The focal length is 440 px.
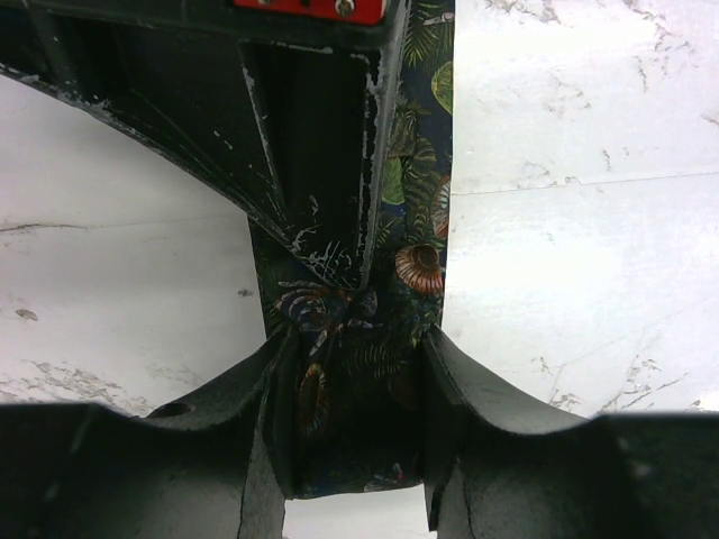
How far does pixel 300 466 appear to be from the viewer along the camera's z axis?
0.393ft

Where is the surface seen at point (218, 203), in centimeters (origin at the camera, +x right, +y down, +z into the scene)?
(-4.9, -2.2, 14.5)

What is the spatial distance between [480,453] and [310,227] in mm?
70

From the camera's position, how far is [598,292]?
152mm

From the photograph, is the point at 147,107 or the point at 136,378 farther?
the point at 136,378

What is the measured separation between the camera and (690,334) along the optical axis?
0.511 ft

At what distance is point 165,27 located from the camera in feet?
0.200

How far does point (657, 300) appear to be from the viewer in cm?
15.3

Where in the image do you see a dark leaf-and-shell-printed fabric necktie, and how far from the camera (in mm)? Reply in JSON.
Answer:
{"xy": [421, 213], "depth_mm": 137}

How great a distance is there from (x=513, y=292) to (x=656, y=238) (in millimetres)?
50

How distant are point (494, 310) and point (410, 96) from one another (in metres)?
0.076

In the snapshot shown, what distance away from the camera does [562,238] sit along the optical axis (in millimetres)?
147

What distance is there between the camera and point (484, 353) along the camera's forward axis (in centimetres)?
15.8

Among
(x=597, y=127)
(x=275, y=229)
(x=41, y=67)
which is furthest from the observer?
(x=597, y=127)

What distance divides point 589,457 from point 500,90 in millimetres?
121

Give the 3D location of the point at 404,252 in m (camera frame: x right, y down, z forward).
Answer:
(0.012, -0.006, 0.133)

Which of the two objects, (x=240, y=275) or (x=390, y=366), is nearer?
(x=390, y=366)

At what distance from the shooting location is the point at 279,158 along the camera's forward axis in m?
0.099
